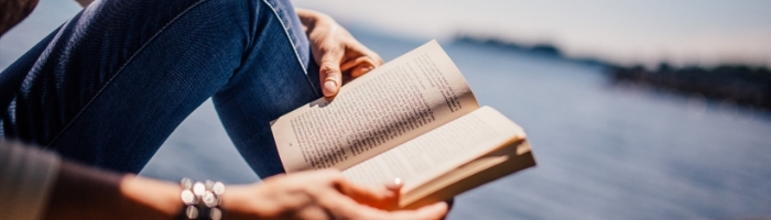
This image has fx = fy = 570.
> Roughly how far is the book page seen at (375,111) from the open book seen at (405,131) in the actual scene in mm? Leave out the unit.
36
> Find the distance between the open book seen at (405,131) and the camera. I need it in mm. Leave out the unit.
498
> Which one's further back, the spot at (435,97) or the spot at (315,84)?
spot at (315,84)
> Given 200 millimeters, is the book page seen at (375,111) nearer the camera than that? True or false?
false
